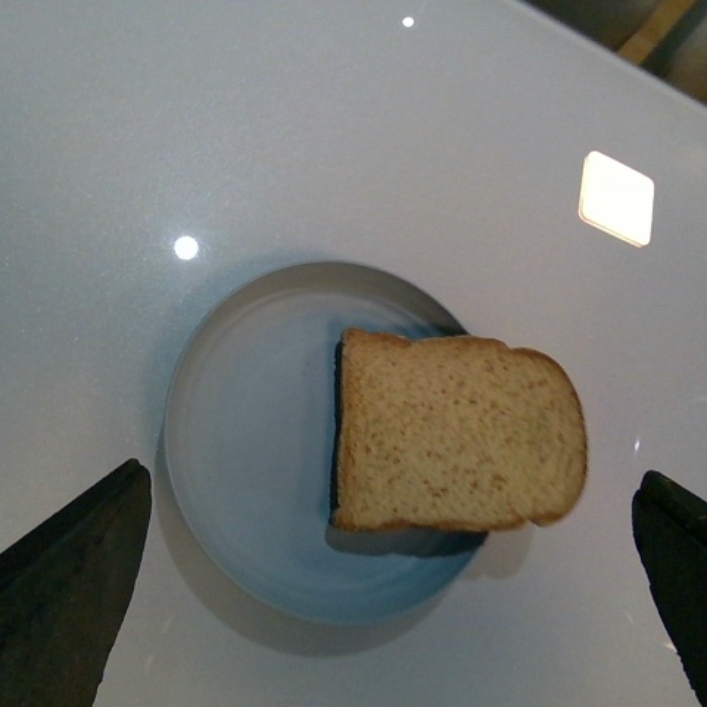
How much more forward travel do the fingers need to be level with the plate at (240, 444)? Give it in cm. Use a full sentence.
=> To be level with the plate at (240, 444), the gripper must still advance 17.5 centimeters.
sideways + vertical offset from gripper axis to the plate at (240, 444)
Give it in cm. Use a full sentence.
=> Aligning the claw with the plate at (240, 444) in the gripper's frame takes 5.9 centimeters left and 12.8 centimeters down.
